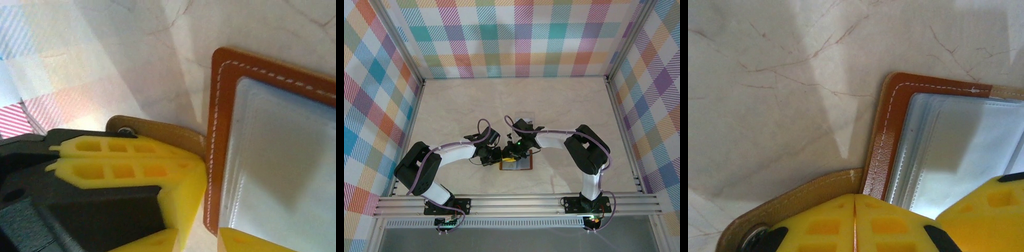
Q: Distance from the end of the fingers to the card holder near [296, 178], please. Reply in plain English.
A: Distance from the claw tips to the card holder near [296, 178] is estimated at 0.044 m.
